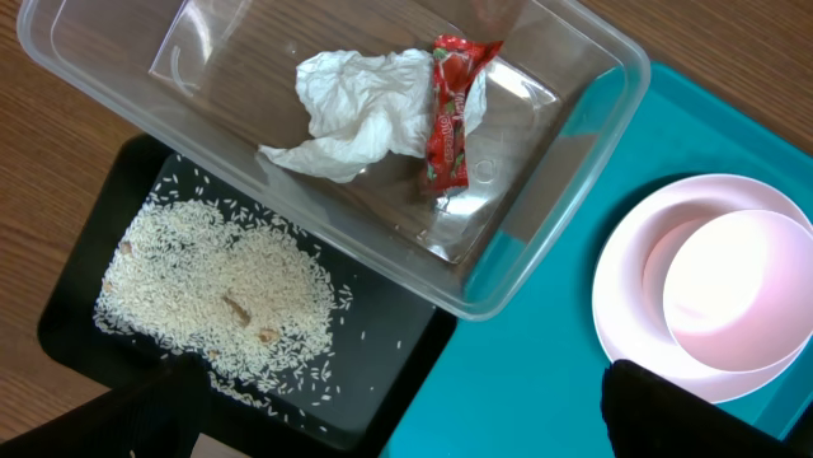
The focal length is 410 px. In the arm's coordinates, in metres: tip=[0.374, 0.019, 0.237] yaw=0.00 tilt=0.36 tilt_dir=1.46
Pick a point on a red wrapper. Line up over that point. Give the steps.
Red wrapper: at (461, 55)
Spot straight below the gripper: (396, 259)
Offset right in the picture ≈ 0.048 m
Offset up in the picture ≈ 0.140 m
Picture right, in the arm's axes = (cos(yaw), sin(yaw)) = (cos(0.00), sin(0.00)) = (1.000, 0.000)
Picture up, in the arm's axes = (-sin(yaw), cos(yaw)) = (0.000, 1.000)
Move = offset right * picture right + offset up * picture up = 0.048 * (1.000, 0.000) + 0.140 * (0.000, 1.000) = (0.048, 0.140) m
Goal = tip + move = (0.374, 0.019) + (0.048, 0.140) = (0.422, 0.159) m
Length of the move = sqrt(0.048^2 + 0.140^2) = 0.148 m
Already lined up (within 0.02 m)? 0.148 >= 0.02, so no
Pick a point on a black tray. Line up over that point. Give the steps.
Black tray: at (390, 313)
Spot straight below the gripper: (396, 259)
Offset right in the picture ≈ -0.003 m
Offset up in the picture ≈ -0.060 m
Picture right, in the arm's axes = (cos(yaw), sin(yaw)) = (cos(0.00), sin(0.00)) = (1.000, 0.000)
Picture up, in the arm's axes = (-sin(yaw), cos(yaw)) = (0.000, 1.000)
Move = offset right * picture right + offset up * picture up = -0.003 * (1.000, 0.000) + (-0.060) * (0.000, 1.000) = (-0.003, -0.060) m
Goal = tip + move = (0.374, 0.019) + (-0.003, -0.060) = (0.371, -0.041) m
Length of the move = sqrt((-0.003)^2 + (-0.060)^2) = 0.060 m
Already lined up (within 0.02 m)? 0.060 >= 0.02, so no
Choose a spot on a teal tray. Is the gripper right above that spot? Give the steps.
Teal tray: at (506, 401)
Spot straight below the gripper: (396, 259)
Offset right in the picture ≈ 0.096 m
Offset up in the picture ≈ -0.138 m
Picture right, in the arm's axes = (cos(yaw), sin(yaw)) = (cos(0.00), sin(0.00)) = (1.000, 0.000)
Picture up, in the arm's axes = (-sin(yaw), cos(yaw)) = (0.000, 1.000)
Move = offset right * picture right + offset up * picture up = 0.096 * (1.000, 0.000) + (-0.138) * (0.000, 1.000) = (0.096, -0.138) m
Goal = tip + move = (0.374, 0.019) + (0.096, -0.138) = (0.470, -0.119) m
Length of the move = sqrt(0.096^2 + (-0.138)^2) = 0.168 m
Lined up (within 0.02 m)? 0.168 >= 0.02, so no
